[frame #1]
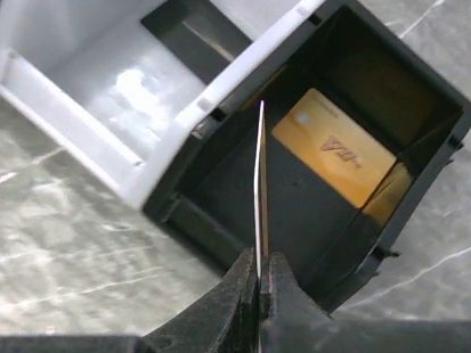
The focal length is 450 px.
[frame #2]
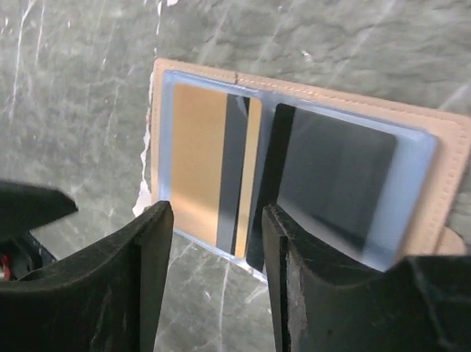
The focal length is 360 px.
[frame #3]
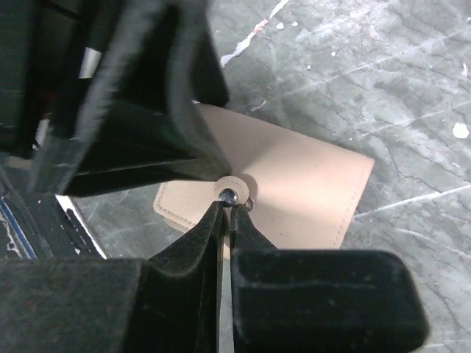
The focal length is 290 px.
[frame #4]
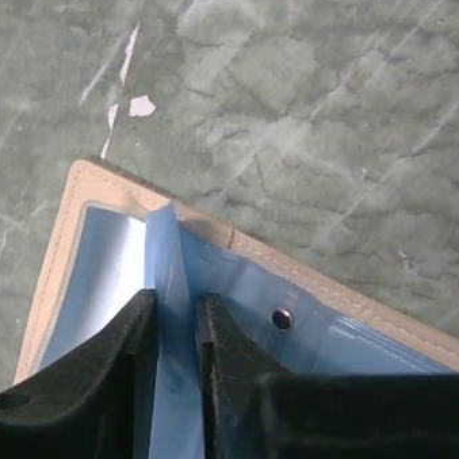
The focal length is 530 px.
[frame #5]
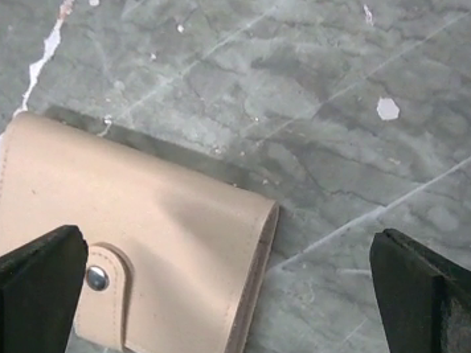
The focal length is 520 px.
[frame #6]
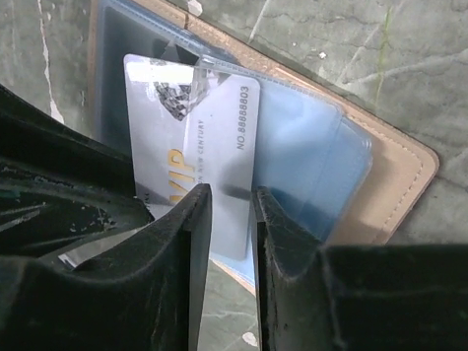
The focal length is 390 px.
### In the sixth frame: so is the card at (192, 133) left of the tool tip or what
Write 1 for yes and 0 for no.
1

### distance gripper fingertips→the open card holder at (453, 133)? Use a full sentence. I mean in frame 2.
From the end effector fingertips to the open card holder at (453, 133) it is 0.090 meters.

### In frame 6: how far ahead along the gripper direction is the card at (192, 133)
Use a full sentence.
Looking down the gripper's axis, the fingertips are behind the card at (192, 133) by 0.019 meters.

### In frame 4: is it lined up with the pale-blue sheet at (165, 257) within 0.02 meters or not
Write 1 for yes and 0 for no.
1

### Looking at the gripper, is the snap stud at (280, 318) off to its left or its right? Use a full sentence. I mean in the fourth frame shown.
With the gripper as reference, the snap stud at (280, 318) sits to the right.

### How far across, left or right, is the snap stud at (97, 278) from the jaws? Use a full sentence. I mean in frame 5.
The left/right displacement of the snap stud at (97, 278) relative to the tool tip is 0.051 meters left.

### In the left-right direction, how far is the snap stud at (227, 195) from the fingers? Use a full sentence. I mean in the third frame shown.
Laterally, the snap stud at (227, 195) lies away from the gripper tips by 0.004 meters left.

